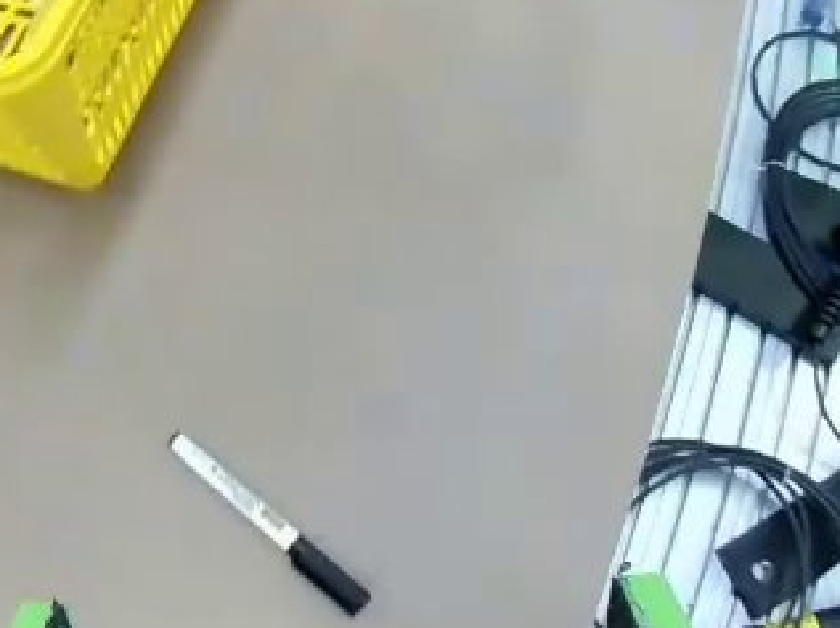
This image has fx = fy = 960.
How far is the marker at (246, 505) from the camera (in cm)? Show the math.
Real span ≈ 13.5 cm
Edge pixels: (171, 440), (361, 605)
Span in pixels = √((361 - 171)² + (605 - 440)²) = 252 px
Depth = focal length · real span / span in pixels = 960 · 13.5 / 252 = 51.4 cm
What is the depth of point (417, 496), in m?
0.504
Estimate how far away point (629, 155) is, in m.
0.563
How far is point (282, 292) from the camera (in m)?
0.546
